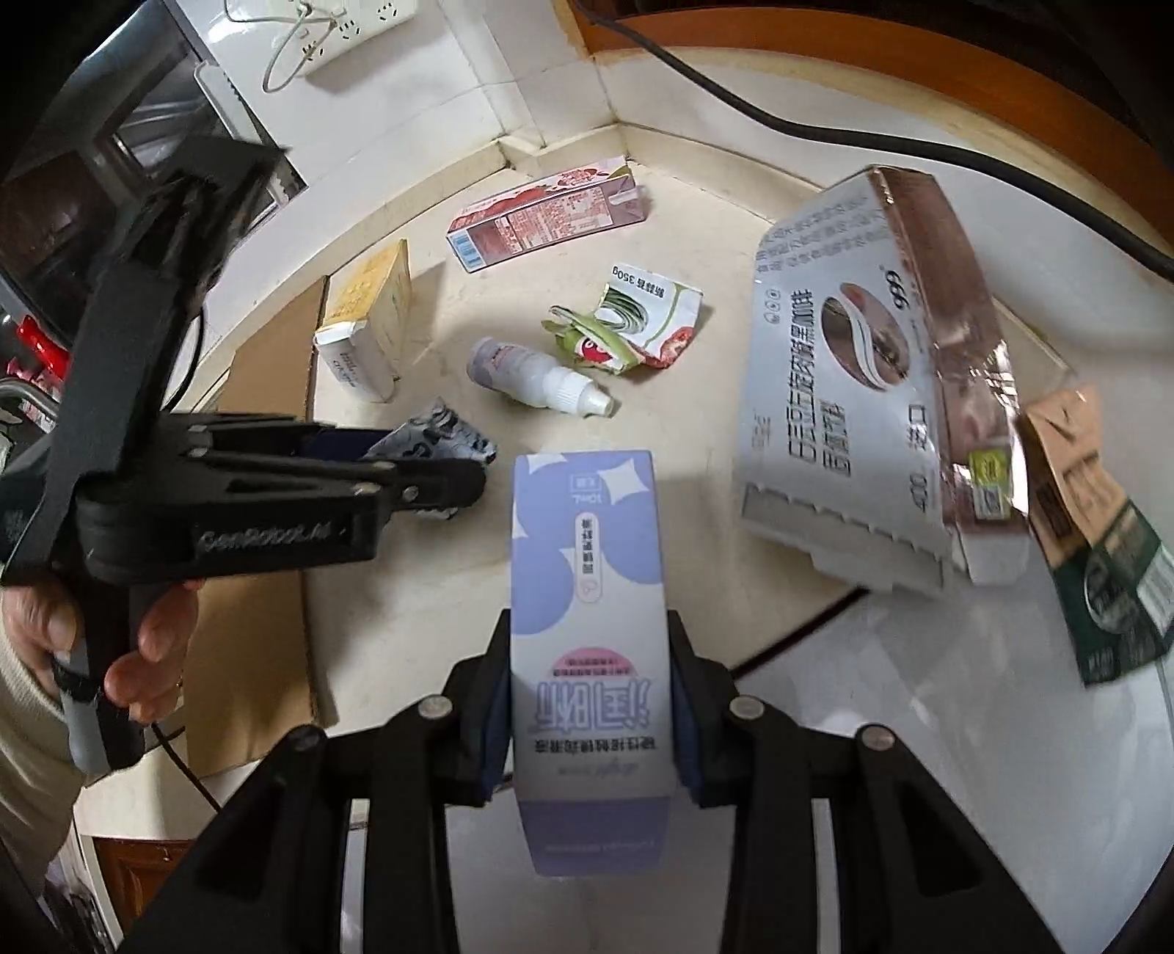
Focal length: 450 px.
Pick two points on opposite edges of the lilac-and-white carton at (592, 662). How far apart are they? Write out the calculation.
Real span ≈ 3.4 cm
Edges: (511, 667), (668, 659)
Span in pixels = √((668 - 511)² + (667 - 659)²) = 157 px
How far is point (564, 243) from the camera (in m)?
0.268
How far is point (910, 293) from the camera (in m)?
0.108
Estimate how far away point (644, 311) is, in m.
0.197
